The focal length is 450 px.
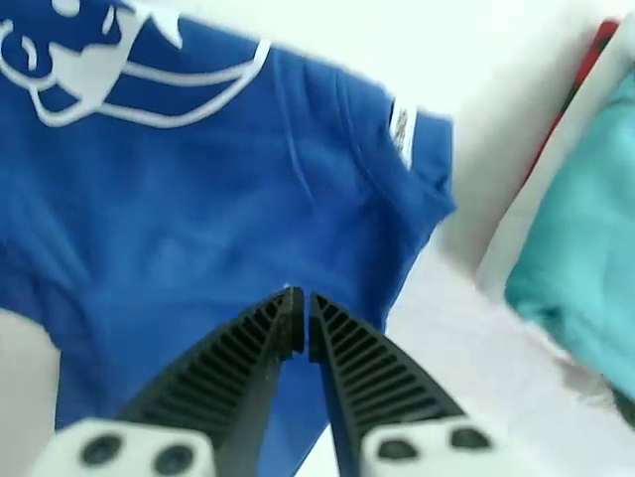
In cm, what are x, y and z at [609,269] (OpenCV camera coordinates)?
(8.5, 0.9, 13.6)

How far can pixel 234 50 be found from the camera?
200 mm

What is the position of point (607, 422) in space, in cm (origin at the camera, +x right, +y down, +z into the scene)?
(14.0, 9.2, 22.3)

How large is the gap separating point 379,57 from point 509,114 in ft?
0.220

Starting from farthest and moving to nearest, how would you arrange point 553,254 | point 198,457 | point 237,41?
point 237,41
point 553,254
point 198,457

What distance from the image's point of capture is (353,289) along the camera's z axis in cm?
21.3

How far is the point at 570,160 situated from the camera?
6.37 inches

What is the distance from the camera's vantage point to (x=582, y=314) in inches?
5.18

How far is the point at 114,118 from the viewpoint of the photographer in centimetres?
20.3

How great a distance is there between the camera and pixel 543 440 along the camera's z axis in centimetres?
22.3

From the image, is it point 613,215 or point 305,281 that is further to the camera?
point 305,281

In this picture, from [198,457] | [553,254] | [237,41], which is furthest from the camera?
[237,41]

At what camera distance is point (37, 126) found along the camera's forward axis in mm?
202

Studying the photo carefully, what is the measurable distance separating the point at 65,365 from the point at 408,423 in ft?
0.603

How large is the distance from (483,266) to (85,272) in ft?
0.580

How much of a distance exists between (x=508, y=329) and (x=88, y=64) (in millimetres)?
230

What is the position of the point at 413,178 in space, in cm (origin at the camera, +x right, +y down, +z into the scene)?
(4.0, -2.8, 20.7)

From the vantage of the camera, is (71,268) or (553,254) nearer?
(553,254)

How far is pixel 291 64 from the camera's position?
202 millimetres

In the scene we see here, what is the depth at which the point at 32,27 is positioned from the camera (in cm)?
19.7

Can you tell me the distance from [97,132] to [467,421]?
0.195 meters

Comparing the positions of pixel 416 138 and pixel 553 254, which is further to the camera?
pixel 416 138

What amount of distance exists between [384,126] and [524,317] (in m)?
0.104
